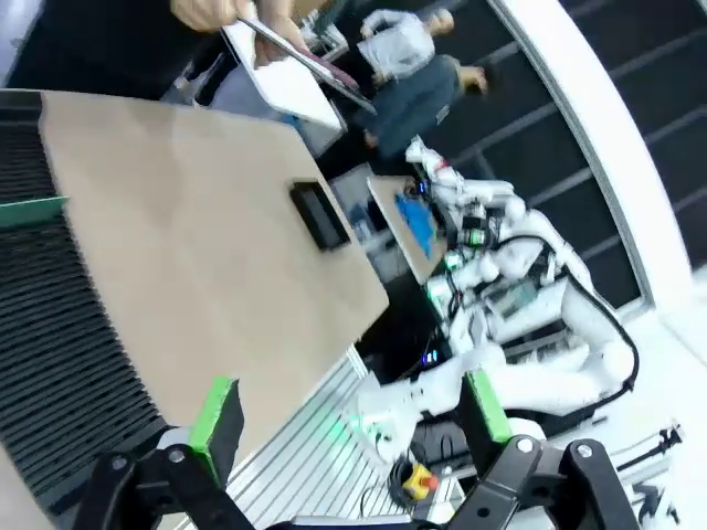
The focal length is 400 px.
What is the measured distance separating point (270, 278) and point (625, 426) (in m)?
3.40

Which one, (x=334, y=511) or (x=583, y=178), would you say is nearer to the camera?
(x=334, y=511)

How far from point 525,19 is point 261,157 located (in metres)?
4.24

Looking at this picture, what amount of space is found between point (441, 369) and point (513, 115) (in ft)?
13.39

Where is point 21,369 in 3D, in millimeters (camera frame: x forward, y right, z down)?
(266, -302, 90)

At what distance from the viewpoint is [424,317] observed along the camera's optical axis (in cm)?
195.5

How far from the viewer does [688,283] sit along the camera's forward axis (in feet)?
11.63

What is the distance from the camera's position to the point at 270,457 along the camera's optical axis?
0.71 m

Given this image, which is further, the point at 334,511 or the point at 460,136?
the point at 460,136

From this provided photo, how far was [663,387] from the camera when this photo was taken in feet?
9.00

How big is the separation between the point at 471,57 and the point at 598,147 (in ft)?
5.78

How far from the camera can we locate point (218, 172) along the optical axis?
71.7 centimetres

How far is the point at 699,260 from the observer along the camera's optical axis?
3.62 m

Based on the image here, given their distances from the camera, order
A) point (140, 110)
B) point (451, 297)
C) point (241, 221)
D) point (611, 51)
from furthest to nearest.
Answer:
point (611, 51) → point (451, 297) → point (241, 221) → point (140, 110)

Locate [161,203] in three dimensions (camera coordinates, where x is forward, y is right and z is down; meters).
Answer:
(0.559, -0.292, -0.103)

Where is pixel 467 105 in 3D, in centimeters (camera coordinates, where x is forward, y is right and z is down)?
(425.3, 133.0, -192.2)

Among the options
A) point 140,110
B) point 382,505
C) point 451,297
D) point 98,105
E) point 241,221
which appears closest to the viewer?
point 98,105

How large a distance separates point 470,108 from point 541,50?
1.12 meters

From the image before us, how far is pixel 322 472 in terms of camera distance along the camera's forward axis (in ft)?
2.63

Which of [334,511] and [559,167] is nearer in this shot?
[334,511]

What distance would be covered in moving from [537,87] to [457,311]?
127.80 inches

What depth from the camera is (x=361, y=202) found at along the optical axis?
2.40 metres

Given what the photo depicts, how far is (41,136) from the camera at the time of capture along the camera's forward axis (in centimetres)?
37.2
